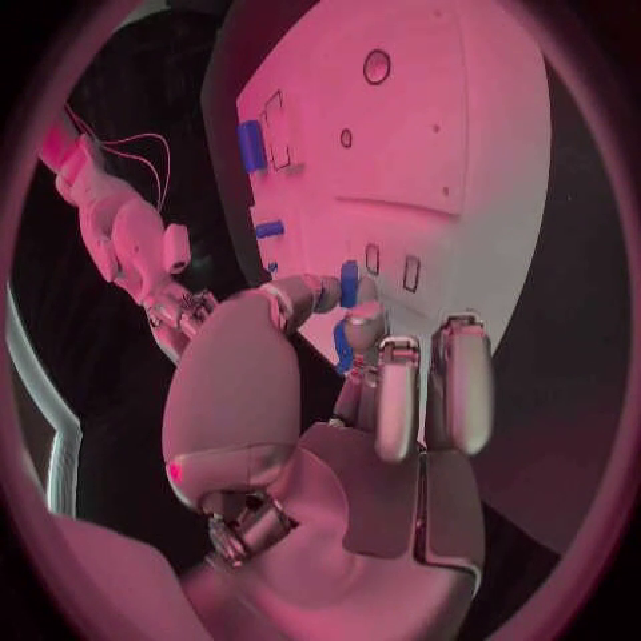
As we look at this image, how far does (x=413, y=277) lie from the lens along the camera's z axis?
0.429ft

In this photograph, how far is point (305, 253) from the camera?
237 mm

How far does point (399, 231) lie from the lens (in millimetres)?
126

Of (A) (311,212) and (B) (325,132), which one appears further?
(A) (311,212)

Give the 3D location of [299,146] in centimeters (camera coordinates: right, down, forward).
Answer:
(-2.6, -14.5, 15.5)

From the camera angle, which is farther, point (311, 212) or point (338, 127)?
point (311, 212)

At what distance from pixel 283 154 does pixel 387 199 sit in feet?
0.403

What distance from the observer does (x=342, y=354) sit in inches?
9.51

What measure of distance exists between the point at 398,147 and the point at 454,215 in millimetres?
51

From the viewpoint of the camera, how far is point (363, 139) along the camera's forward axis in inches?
4.21

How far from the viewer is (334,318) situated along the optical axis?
259mm

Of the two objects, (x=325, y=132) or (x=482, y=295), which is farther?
(x=325, y=132)

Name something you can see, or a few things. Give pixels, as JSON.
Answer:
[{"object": "small blue peg", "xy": [349, 283]}]

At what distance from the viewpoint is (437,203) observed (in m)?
0.091

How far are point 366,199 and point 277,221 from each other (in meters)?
0.153

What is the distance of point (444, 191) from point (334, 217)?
10.8 cm

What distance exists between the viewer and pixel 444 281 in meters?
0.113

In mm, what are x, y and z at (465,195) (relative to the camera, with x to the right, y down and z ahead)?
(87, -61, 80)
